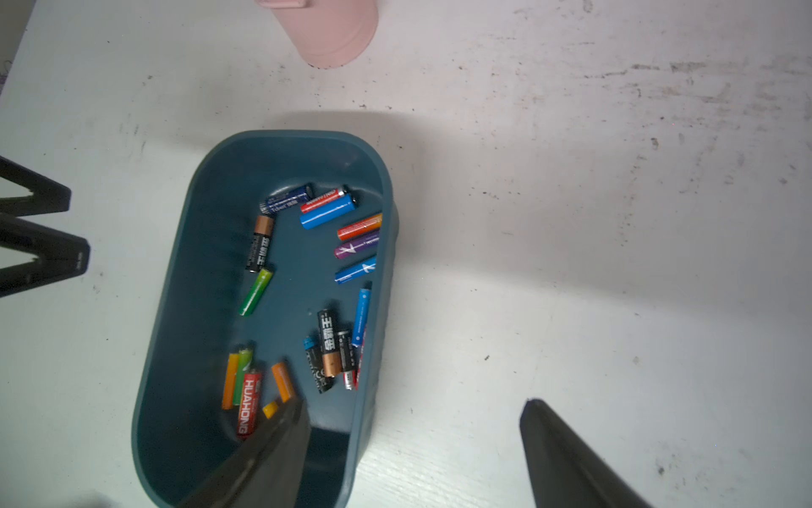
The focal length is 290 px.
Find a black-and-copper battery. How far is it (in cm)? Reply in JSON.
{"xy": [260, 244], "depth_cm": 25.5}
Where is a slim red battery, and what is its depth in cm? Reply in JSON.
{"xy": [249, 408], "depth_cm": 23.3}
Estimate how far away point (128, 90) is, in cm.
34.0
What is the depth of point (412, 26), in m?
0.275
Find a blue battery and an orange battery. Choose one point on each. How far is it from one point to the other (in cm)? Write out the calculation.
Blue battery: at (331, 210), depth ≈ 24.6 cm
Orange battery: at (370, 223), depth ≈ 23.9 cm
Difference across the image ≈ 3.6 cm
Depth difference = 24.6 − 23.9 = 0.7 cm
Distance = √(difference across the image² + depth difference²) = √(3.6² + 0.7²) = 3.7 cm
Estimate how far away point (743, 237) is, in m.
0.193
